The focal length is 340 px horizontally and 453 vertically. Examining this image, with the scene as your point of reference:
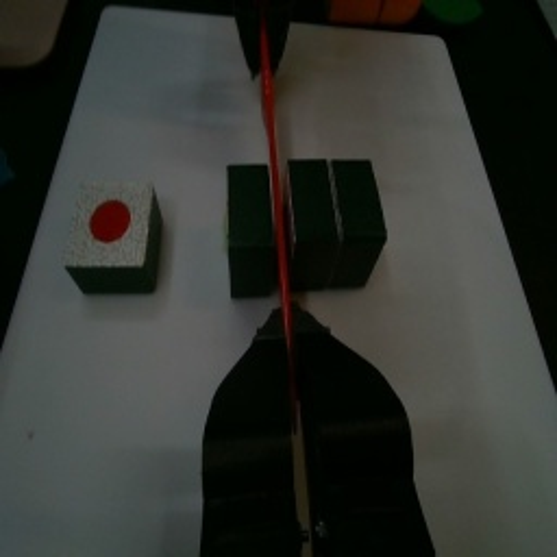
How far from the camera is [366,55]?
0.254 metres

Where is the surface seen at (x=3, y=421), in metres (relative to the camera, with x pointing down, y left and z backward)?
(0.046, 0.123, -0.148)

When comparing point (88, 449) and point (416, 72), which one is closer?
point (88, 449)

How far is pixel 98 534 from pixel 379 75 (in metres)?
0.270

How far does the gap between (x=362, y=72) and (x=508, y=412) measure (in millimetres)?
193

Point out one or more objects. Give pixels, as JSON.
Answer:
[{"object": "dark green sushi roll", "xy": [305, 225]}, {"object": "blade", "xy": [273, 131]}, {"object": "white cutting board", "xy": [490, 327]}]

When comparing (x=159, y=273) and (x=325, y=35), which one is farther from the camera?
(x=325, y=35)

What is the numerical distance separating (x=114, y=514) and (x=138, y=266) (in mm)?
80

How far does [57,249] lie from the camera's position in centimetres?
17.8

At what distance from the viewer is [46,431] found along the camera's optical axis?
0.487 ft

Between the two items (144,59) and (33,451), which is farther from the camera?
(144,59)

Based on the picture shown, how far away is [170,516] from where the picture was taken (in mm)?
142

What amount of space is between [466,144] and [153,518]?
0.252 m

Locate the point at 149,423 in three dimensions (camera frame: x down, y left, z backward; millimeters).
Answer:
(48, 60, -153)

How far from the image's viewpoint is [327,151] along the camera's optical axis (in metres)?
0.219

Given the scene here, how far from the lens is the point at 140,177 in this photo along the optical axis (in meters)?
0.198

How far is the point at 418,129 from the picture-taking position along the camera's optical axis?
0.771 ft

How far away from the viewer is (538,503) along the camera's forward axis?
0.156 metres
